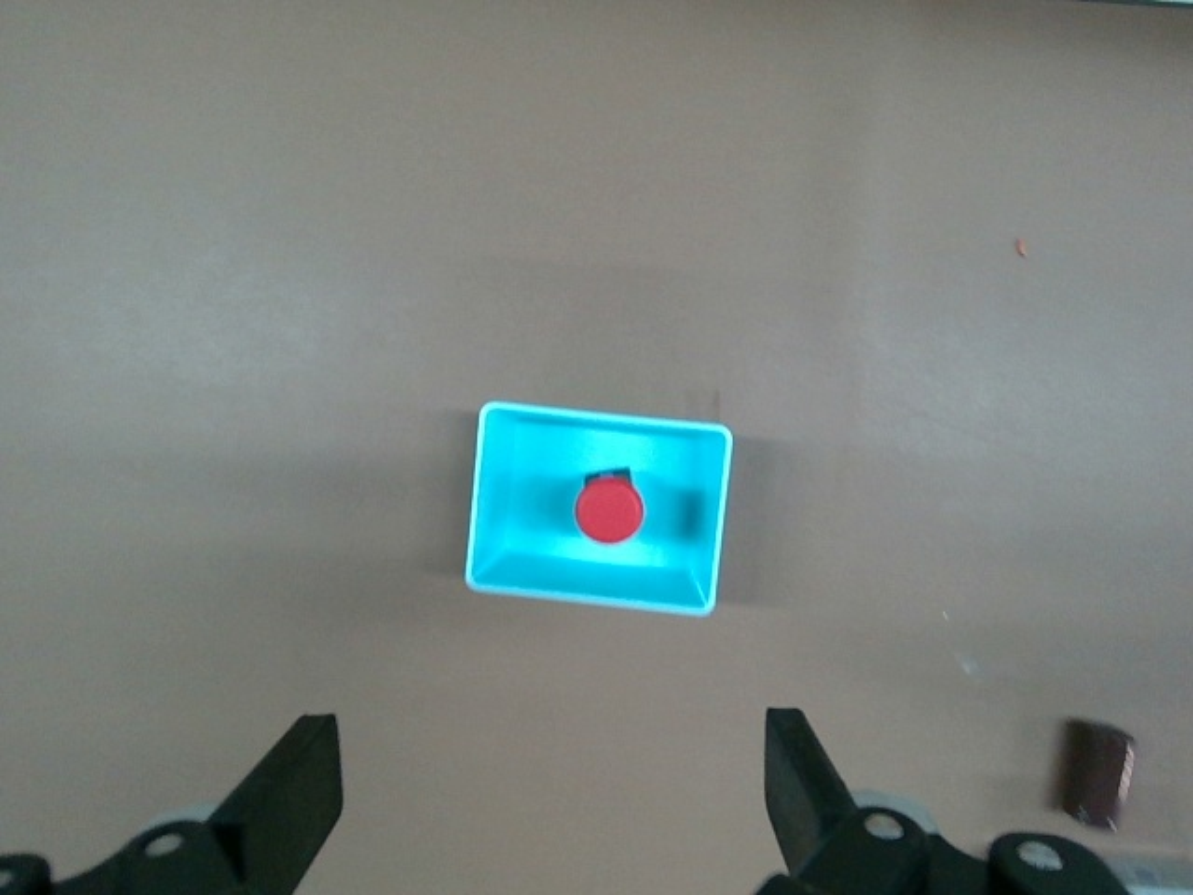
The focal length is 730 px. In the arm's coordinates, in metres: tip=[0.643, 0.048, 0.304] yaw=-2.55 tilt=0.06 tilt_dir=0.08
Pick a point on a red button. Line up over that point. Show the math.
Red button: at (610, 511)
Going straight down, the gripper lands at: (607, 538)
Offset right in the image ≈ 0.002 m
Offset up in the image ≈ 0.016 m
Image right, in the arm's axes = (cos(yaw), sin(yaw)) = (cos(-2.55), sin(-2.55)) = (-0.830, -0.558)
Image up, in the arm's axes = (-sin(yaw), cos(yaw)) = (0.558, -0.830)
Move = offset right · image right + offset up · image up = 0.002 · (-0.830, -0.558) + 0.016 · (0.558, -0.830) = (0.007, -0.014) m
Goal = tip + move = (0.643, 0.048) + (0.007, -0.014) = (0.650, 0.034) m
Distance to move = √(0.007² + (-0.014)²) = 0.016 m
Lined up before the move (within 0.02 m)? 0.016 < 0.02, so yes
